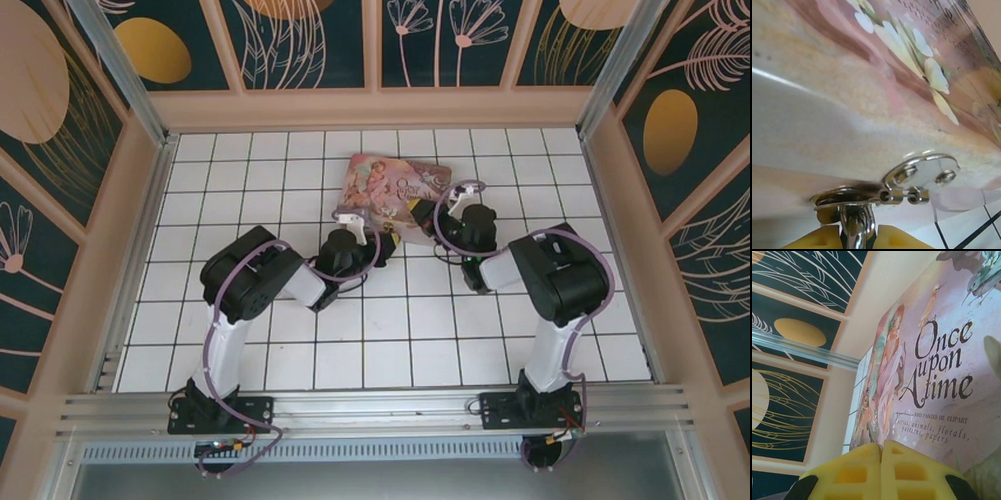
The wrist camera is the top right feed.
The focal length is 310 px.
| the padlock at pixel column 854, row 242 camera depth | 3 inches |
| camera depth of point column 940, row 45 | 4 inches |
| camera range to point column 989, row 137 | 3 inches |
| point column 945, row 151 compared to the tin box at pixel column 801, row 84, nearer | the tin box at pixel column 801, row 84 |
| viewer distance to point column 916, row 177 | 3 inches |
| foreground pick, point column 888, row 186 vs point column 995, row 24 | point column 888, row 186 |
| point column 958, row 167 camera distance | 3 inches |
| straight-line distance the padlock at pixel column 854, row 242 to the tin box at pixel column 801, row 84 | 2 inches |
